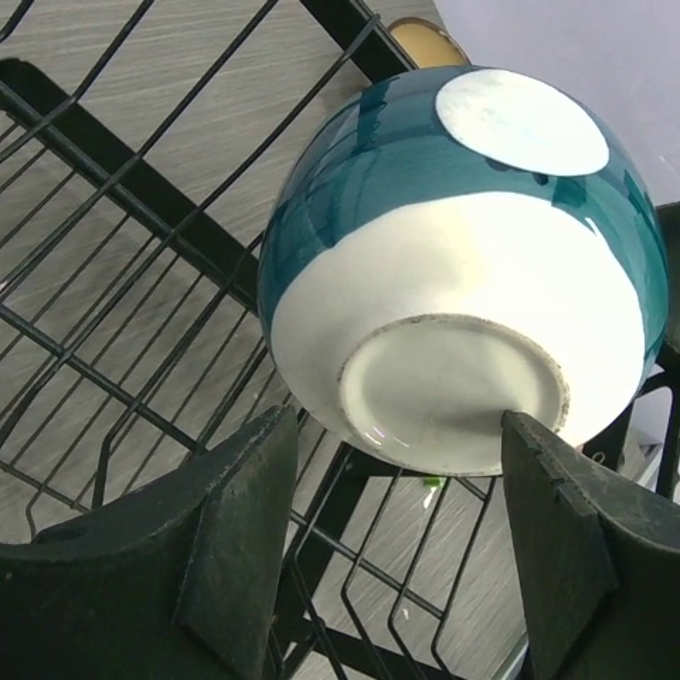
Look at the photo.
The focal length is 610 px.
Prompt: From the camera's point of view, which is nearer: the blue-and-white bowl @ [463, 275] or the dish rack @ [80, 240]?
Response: The blue-and-white bowl is nearer the lens.

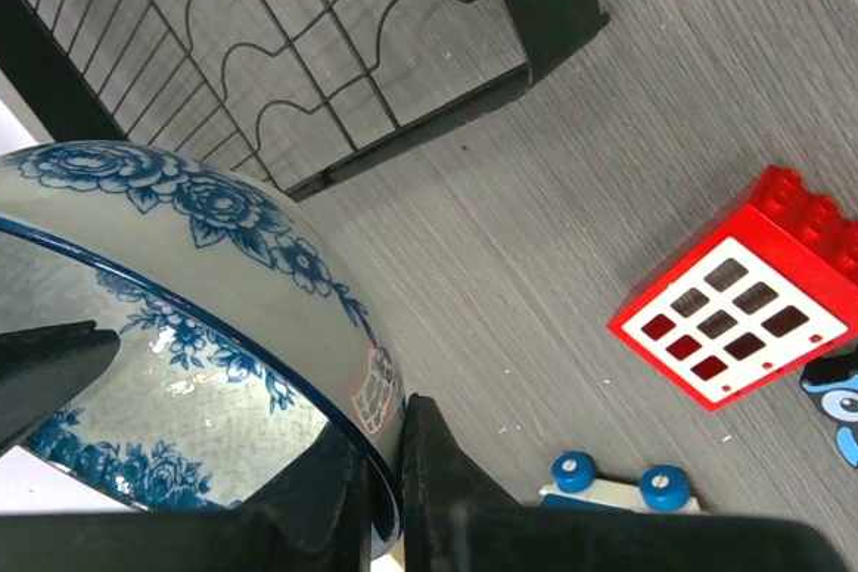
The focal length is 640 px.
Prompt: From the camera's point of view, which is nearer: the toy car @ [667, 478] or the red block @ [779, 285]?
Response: The red block is nearer the lens.

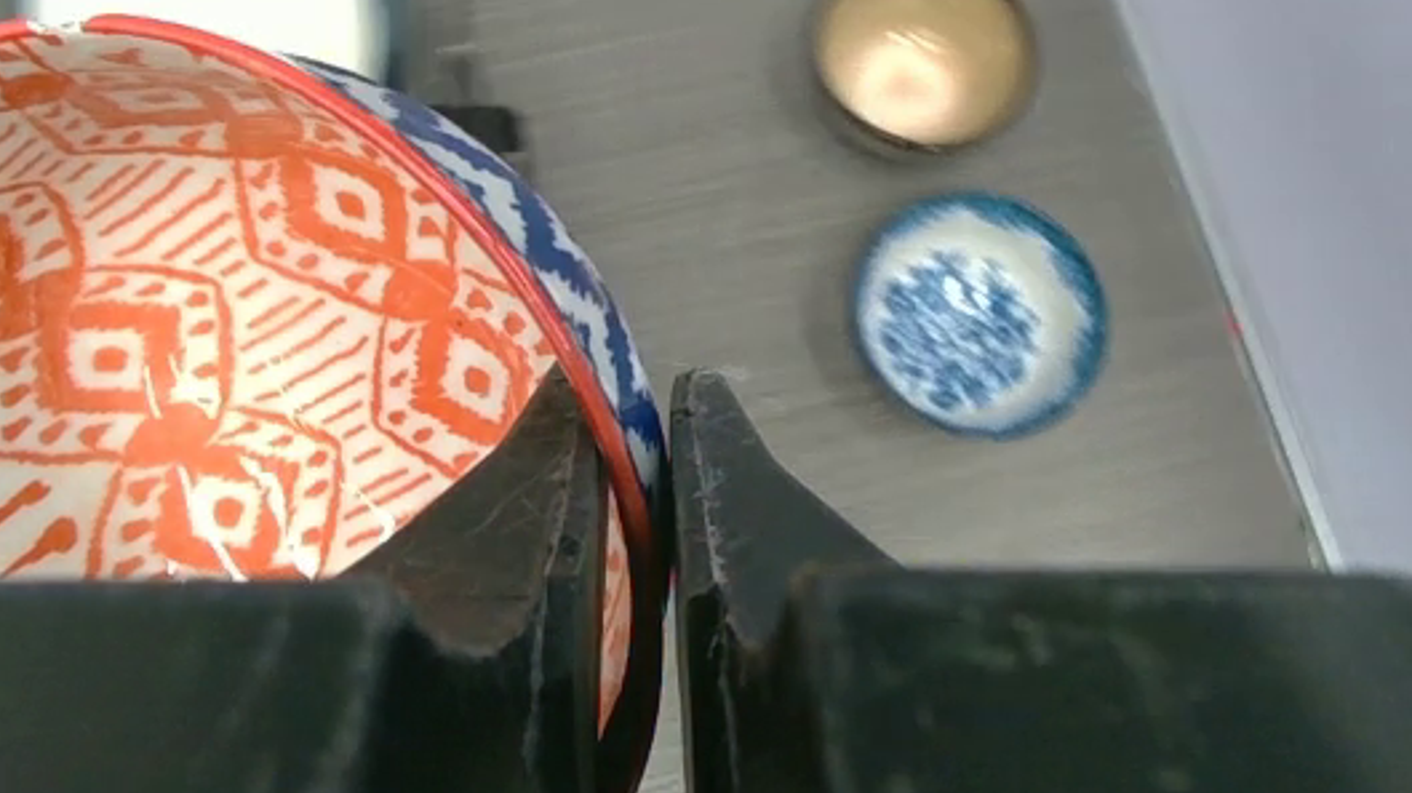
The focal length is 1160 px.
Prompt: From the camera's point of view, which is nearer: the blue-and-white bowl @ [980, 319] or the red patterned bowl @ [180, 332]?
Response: The red patterned bowl is nearer the lens.

